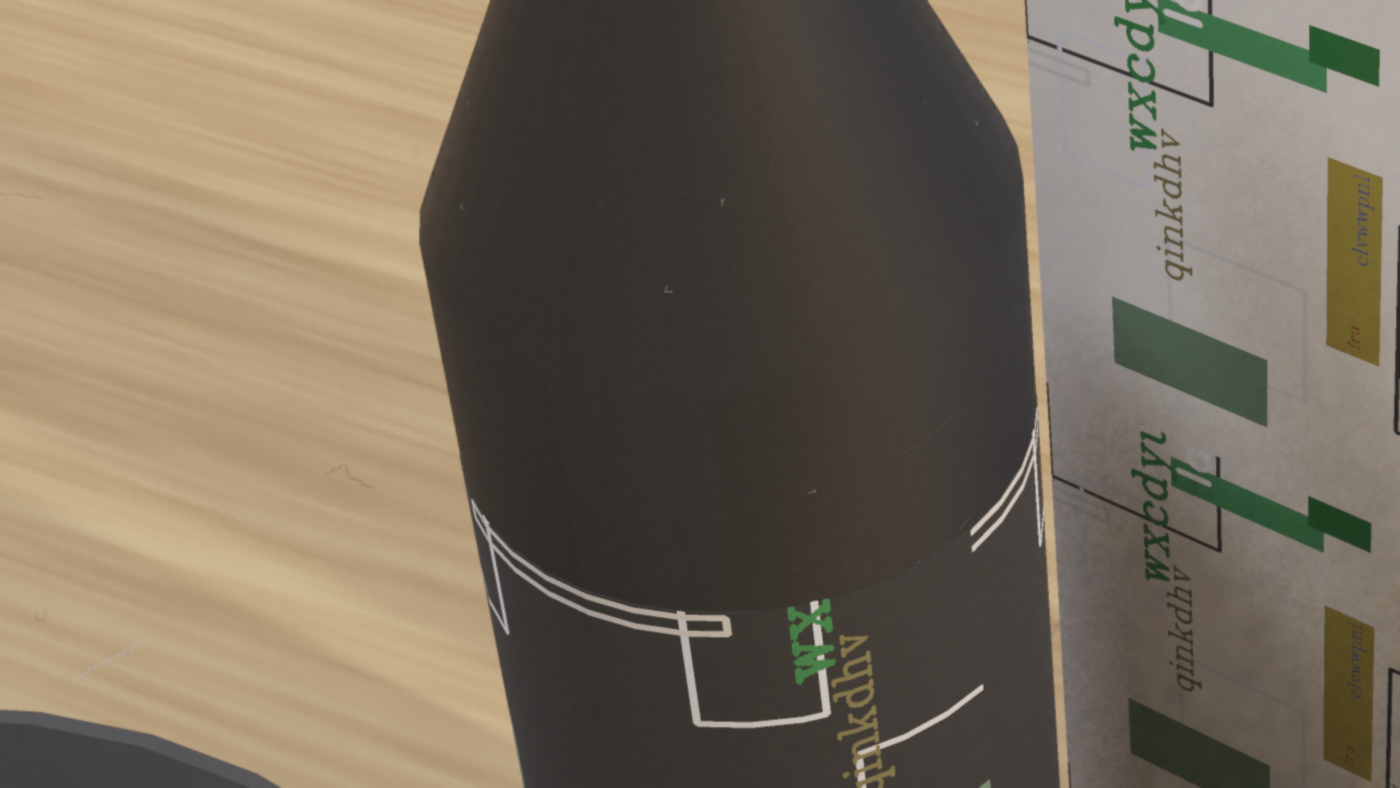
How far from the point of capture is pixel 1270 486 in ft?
1.700

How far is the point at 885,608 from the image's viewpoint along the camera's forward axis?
0.467 metres

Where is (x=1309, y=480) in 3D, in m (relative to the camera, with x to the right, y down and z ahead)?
(0.083, 0.012, 0.512)

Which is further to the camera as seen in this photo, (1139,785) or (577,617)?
(1139,785)

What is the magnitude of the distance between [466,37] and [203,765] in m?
0.268

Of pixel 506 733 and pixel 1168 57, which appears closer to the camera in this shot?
pixel 1168 57

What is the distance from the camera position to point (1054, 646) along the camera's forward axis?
664mm

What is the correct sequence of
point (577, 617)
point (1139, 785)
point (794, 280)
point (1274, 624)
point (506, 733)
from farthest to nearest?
point (506, 733), point (1139, 785), point (1274, 624), point (577, 617), point (794, 280)

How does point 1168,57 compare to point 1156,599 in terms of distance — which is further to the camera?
point 1156,599

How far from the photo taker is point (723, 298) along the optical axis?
43.6 centimetres

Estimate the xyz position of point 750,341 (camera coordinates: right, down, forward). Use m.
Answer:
(0.006, -0.006, 0.437)

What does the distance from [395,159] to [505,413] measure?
346 mm

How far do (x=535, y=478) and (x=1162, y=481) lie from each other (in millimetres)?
113

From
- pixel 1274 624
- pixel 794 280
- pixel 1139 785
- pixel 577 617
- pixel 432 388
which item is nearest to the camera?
pixel 794 280

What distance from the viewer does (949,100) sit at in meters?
0.449

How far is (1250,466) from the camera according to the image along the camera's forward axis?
20.41 inches

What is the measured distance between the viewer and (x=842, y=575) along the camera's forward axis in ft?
1.512

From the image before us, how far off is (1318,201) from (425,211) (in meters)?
0.114

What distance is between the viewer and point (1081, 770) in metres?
0.587

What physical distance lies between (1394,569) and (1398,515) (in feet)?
0.034

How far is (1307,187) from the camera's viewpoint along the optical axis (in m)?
0.480

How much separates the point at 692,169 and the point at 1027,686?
0.105 m

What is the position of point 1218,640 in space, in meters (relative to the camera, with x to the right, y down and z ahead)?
(0.076, 0.036, 0.545)
